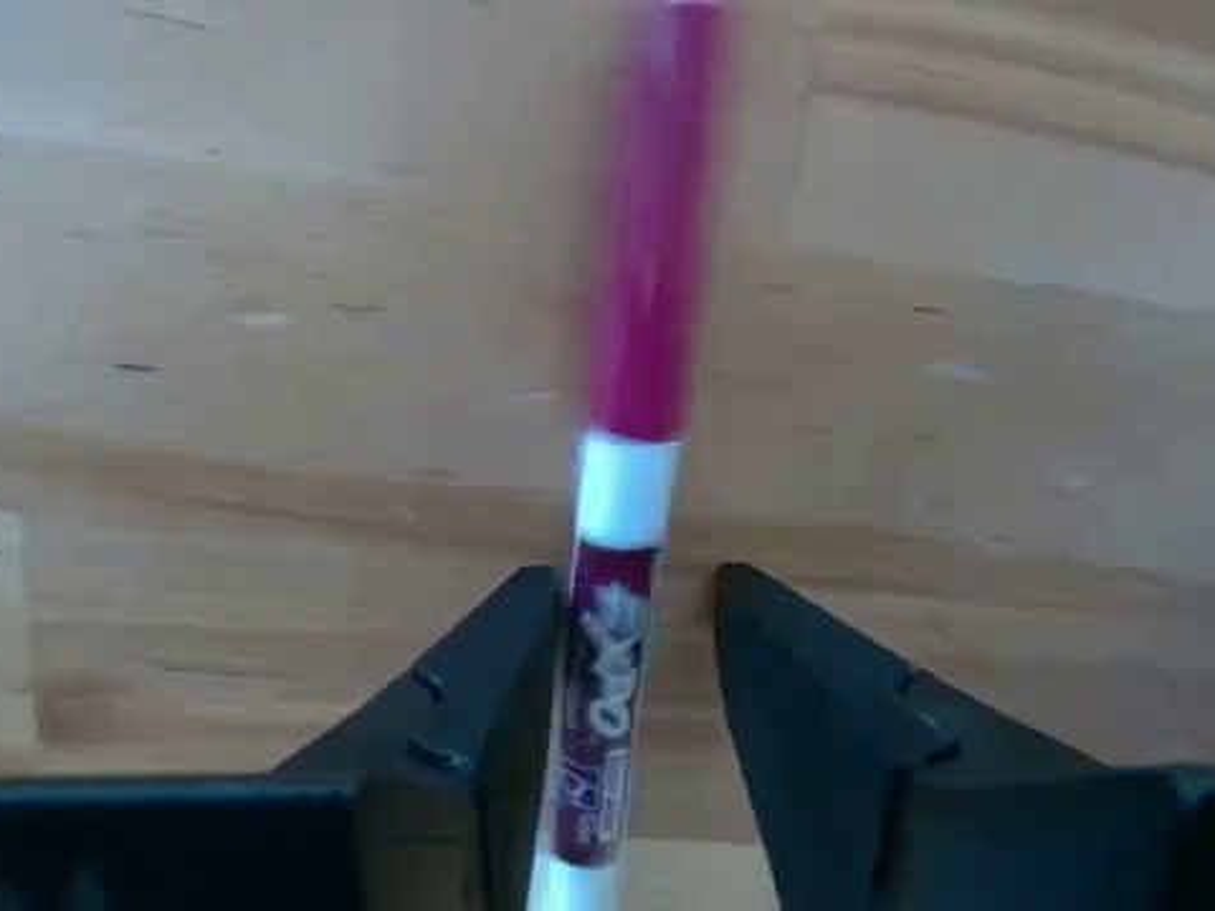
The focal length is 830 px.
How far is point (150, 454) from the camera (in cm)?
10.2
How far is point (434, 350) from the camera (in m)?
0.10
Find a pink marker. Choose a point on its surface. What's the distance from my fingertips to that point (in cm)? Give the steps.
Where the fingertips would meet: at (643, 600), depth ≈ 10.9 cm
Pink marker: at (664, 127), depth ≈ 9.2 cm
Ahead = object depth - fingertip depth = 9.2 - 10.9 = -1.7 cm
Right of the fingertips ≈ 0.1 cm
Down from the fingertips ≈ -5.6 cm
Straight-line distance = sqrt(ahead^2 + right^2 + down^2) = sqrt((-1.7)^2 + 0.1^2 + (-5.6)^2) = 5.9 cm
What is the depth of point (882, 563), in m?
0.11
